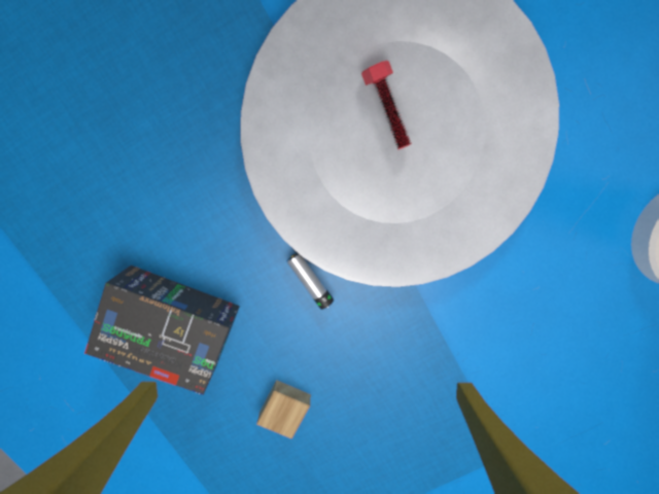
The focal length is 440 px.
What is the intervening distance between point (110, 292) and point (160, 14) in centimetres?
20.4

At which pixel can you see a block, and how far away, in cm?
(284, 409), 37.5 cm

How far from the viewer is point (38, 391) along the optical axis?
1.290ft

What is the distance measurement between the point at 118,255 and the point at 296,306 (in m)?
0.15

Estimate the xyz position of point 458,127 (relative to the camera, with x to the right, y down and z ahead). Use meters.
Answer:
(0.098, -0.091, 0.329)

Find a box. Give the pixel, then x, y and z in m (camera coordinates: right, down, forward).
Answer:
(161, 328), at (-0.126, 0.061, 0.326)

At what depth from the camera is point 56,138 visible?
333 mm

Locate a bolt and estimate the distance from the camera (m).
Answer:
(386, 100), 0.312 m

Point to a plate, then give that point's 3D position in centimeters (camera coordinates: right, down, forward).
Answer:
[351, 157], at (1.7, -6.8, 33.5)

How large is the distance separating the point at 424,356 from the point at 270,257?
0.529ft

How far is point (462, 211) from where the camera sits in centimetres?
34.3

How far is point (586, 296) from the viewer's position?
37.4 centimetres

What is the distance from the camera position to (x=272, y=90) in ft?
1.03

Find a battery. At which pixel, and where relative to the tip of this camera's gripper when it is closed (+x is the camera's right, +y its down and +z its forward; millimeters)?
(310,280), offset (-7, -22, 201)

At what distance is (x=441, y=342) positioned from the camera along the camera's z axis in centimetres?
38.1

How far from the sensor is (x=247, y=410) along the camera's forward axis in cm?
39.7

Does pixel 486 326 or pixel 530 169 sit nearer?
pixel 530 169

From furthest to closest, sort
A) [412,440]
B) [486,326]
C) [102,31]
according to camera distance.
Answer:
[412,440] > [486,326] > [102,31]

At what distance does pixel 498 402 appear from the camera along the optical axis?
1.313 feet

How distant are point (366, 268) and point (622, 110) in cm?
23.1

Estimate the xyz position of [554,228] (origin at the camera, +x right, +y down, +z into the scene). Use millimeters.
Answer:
(185, -15, 358)

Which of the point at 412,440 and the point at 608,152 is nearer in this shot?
the point at 608,152
